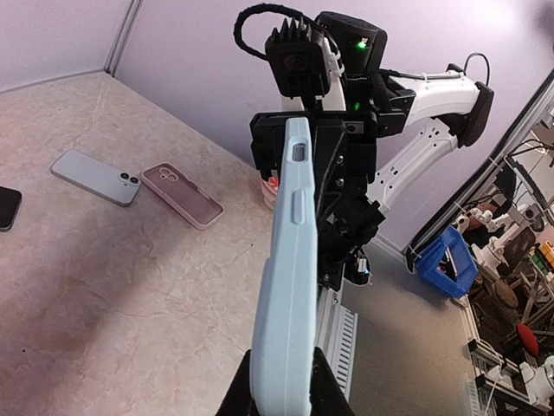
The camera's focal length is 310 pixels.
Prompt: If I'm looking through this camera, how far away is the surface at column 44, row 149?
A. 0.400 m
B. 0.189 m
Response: A

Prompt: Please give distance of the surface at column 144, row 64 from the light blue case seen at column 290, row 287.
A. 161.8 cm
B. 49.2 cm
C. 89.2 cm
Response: C

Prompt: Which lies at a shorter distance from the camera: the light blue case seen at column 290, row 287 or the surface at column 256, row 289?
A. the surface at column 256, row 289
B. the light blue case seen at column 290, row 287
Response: B

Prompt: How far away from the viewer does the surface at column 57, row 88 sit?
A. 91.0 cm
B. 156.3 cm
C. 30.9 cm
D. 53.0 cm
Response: D

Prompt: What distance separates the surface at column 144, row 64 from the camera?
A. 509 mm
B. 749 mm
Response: B

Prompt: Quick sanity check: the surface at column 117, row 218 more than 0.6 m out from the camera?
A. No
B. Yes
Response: A

